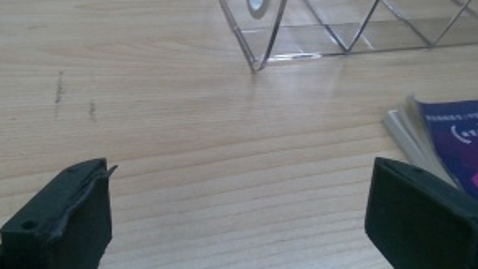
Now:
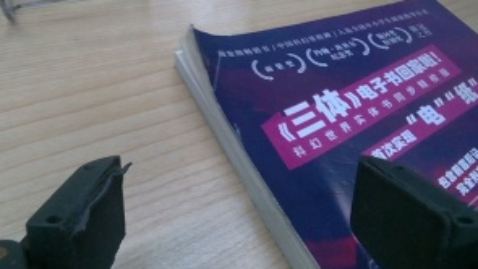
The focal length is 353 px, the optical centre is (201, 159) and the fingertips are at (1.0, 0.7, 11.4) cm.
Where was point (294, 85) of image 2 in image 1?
out of view
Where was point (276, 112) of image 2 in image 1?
out of view
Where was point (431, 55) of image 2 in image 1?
out of view
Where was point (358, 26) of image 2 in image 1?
out of view
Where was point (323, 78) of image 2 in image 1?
out of view
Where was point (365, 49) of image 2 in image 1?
out of view
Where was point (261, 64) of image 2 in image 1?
[458, 129]
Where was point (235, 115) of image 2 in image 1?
[450, 167]
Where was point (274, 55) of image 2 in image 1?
[467, 123]
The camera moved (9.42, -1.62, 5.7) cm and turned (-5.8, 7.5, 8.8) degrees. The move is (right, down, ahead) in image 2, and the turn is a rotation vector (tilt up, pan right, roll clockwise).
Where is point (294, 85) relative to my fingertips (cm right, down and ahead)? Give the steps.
Match in image 1: out of view, so can't triangulate
Estimated depth ≈ 17.0 cm
Right of the camera = (x - centre x) * depth / focal length = (294 - 201) * 17.0 / 353 = 4.5 cm
Down from the camera = (y - centre y) * depth / focal length = (85 - 159) * 17.0 / 353 = -3.6 cm
From the fingertips = (right, down, depth) - fingertips = (4.5, -3.6, 17.0) - (1.0, 0.7, 11.4) = (3.5, -4.3, 5.6) cm
Between the fingers? no
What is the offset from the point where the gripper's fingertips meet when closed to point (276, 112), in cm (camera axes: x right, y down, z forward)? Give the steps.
Match in image 1: out of view, so can't triangulate
Estimated depth ≈ 15.7 cm
Right of the camera = (x - centre x) * depth / focal length = (276 - 201) * 15.7 / 353 = 3.3 cm
Down from the camera = (y - centre y) * depth / focal length = (112 - 159) * 15.7 / 353 = -2.1 cm
From the fingertips = (right, down, depth) - fingertips = (3.3, -2.1, 15.7) - (1.0, 0.7, 11.4) = (2.3, -2.8, 4.3) cm
Between the fingers? no
